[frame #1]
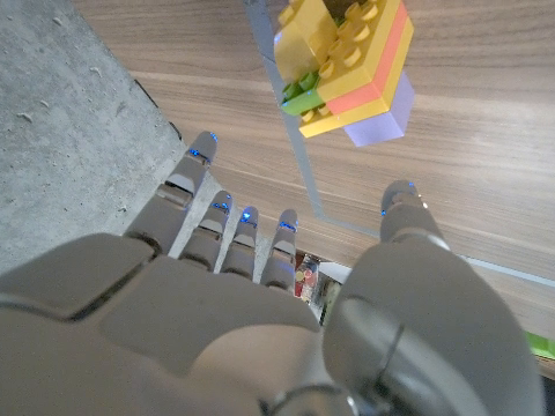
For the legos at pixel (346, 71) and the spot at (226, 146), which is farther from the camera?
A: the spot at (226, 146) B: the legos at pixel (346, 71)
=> A
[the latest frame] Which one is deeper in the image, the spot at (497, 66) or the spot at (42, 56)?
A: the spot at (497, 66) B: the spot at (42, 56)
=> B
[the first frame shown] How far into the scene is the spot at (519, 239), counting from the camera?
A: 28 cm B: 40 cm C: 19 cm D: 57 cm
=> A
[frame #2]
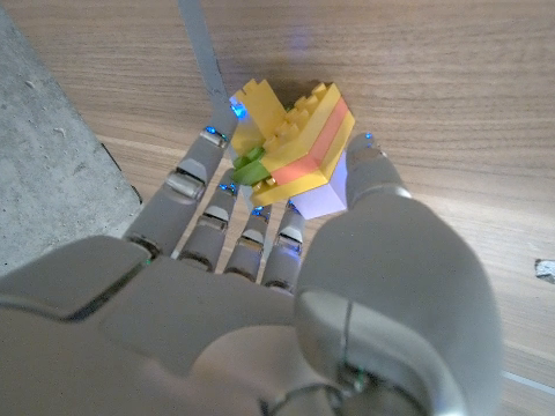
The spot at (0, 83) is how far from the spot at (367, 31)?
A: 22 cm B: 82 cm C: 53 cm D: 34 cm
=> D
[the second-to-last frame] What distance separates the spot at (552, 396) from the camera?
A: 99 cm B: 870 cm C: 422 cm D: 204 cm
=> A
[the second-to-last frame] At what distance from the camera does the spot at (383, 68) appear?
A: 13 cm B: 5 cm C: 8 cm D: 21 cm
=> A
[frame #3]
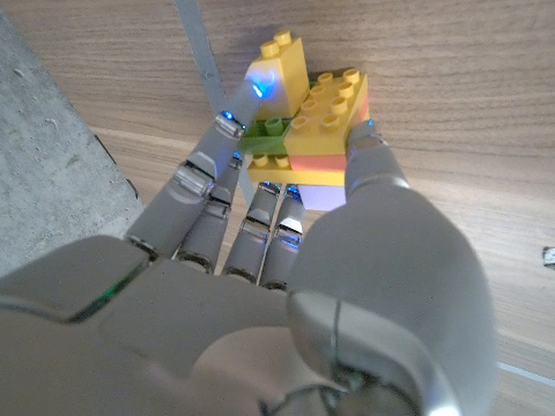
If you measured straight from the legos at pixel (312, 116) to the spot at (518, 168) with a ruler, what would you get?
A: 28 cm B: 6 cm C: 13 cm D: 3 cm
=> C
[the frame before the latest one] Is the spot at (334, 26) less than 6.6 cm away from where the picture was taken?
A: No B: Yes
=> A
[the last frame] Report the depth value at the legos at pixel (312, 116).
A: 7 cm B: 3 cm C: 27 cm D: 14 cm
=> D
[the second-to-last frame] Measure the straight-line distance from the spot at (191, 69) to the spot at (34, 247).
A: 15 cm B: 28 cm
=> B
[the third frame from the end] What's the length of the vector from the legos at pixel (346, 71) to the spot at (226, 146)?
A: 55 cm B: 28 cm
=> B
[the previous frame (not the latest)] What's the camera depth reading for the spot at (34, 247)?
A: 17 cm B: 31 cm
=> B
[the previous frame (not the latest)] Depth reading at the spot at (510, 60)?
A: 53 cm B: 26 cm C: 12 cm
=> C
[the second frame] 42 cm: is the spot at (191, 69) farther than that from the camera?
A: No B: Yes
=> A
